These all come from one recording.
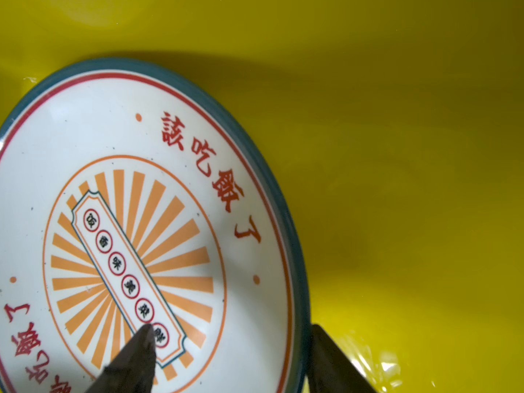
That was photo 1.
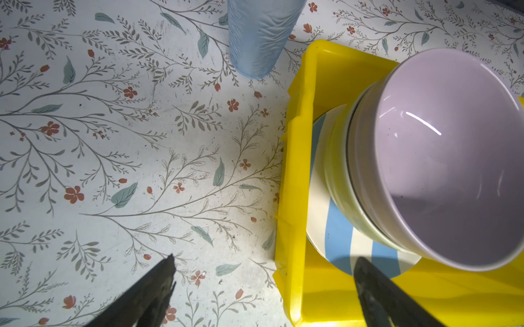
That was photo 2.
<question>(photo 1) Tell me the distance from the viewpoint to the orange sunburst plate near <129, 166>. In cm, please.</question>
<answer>11.9 centimetres.</answer>
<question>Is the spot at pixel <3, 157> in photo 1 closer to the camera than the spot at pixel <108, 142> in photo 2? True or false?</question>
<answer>True.</answer>
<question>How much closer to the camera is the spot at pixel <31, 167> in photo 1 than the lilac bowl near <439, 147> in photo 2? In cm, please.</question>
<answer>5.3 centimetres.</answer>
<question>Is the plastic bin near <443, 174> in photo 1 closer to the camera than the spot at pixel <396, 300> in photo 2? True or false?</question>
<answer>False.</answer>
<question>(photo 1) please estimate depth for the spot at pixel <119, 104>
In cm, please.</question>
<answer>11.0 centimetres.</answer>
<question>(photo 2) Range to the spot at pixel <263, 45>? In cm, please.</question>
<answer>19.7 centimetres.</answer>
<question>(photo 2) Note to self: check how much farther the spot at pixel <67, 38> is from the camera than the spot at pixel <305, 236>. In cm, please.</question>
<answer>7.1 centimetres.</answer>
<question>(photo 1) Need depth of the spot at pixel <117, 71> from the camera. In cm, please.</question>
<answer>10.2 centimetres.</answer>
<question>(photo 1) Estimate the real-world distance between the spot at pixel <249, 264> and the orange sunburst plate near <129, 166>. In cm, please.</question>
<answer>7.7 centimetres.</answer>
